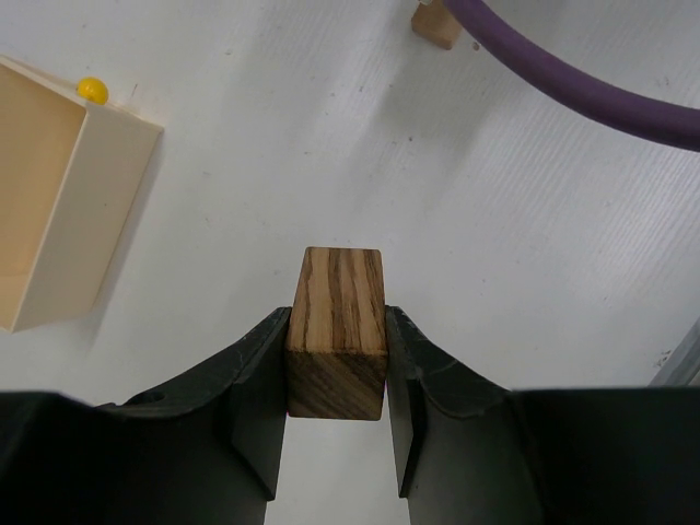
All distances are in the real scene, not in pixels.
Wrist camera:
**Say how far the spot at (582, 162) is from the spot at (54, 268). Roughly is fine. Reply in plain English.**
The vector from the spot at (582, 162) to the spot at (54, 268) has a length of 36 cm.

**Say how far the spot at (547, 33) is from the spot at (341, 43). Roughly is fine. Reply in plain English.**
The vector from the spot at (547, 33) to the spot at (341, 43) has a length of 13 cm.

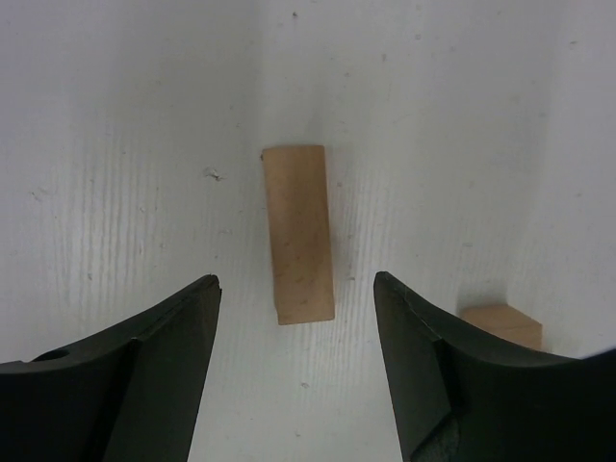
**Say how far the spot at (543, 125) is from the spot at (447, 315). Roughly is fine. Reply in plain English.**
The vector from the spot at (543, 125) to the spot at (447, 315) has a length of 16 cm.

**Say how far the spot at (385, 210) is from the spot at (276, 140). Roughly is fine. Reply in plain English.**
The vector from the spot at (385, 210) to the spot at (276, 140) has a length of 7 cm.

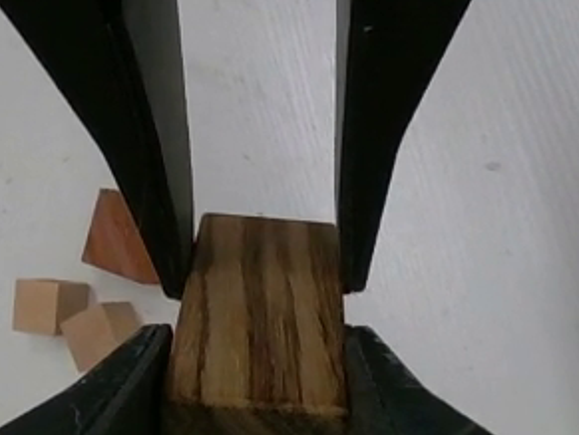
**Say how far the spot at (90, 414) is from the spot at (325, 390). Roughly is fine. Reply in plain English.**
The vector from the spot at (90, 414) to the spot at (325, 390) has a length of 4 cm.

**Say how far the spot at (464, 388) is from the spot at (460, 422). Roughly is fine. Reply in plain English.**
The vector from the spot at (464, 388) to the spot at (460, 422) has a length of 30 cm.

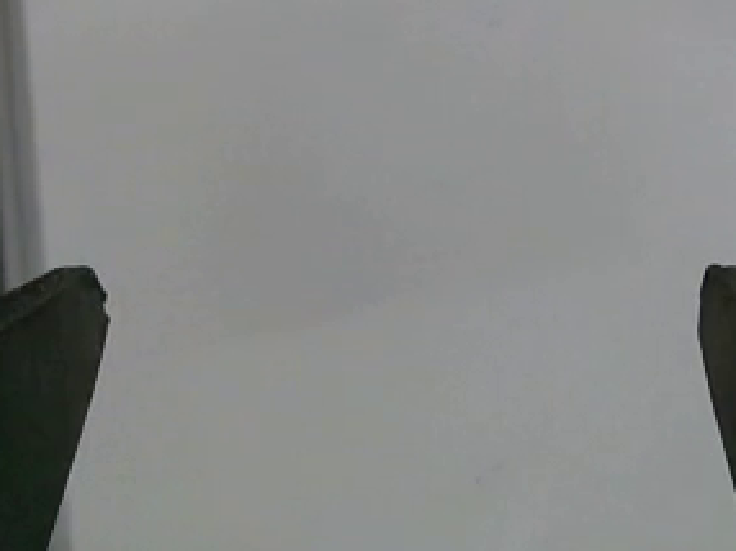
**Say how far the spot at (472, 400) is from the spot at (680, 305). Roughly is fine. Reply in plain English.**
The vector from the spot at (472, 400) to the spot at (680, 305) has a length of 9 cm.

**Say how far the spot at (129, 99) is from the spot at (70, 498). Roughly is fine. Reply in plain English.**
The vector from the spot at (129, 99) to the spot at (70, 498) has a length of 19 cm.

